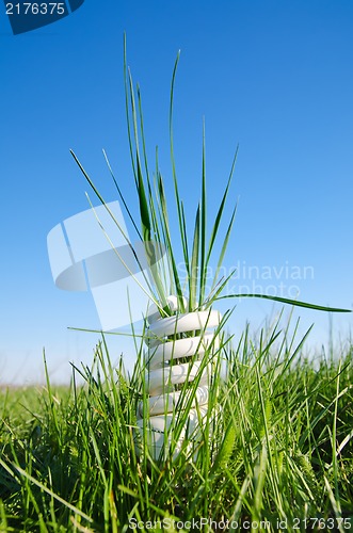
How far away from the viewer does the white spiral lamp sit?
21.2in.
